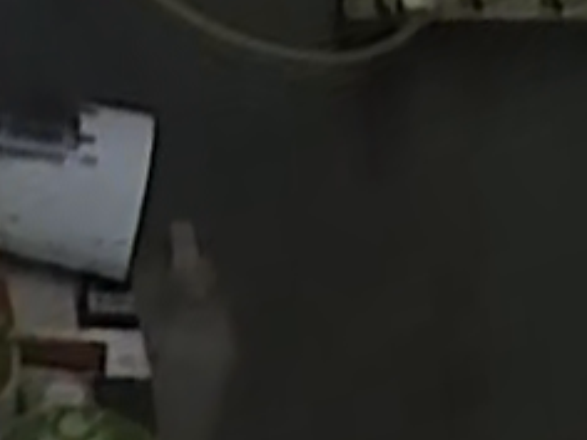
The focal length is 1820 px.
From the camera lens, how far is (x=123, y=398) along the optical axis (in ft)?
2.871

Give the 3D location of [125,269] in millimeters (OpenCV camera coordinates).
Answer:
(-85, 25, 919)

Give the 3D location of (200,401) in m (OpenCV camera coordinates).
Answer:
(-0.050, 0.098, 0.985)

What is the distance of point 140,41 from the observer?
0.943 meters

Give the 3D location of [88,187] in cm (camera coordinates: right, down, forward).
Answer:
(-10.0, -1.6, 89.0)

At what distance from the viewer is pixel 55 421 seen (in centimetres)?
80.1

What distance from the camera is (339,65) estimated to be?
102.0 cm

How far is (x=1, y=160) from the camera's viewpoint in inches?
34.23

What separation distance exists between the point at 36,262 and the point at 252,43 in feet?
0.594

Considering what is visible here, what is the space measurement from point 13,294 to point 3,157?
7.4 centimetres

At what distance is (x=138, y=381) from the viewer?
0.889 metres

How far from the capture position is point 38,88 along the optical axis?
2.999 ft

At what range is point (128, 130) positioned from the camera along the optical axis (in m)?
0.900

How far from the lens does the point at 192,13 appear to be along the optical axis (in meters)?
0.965
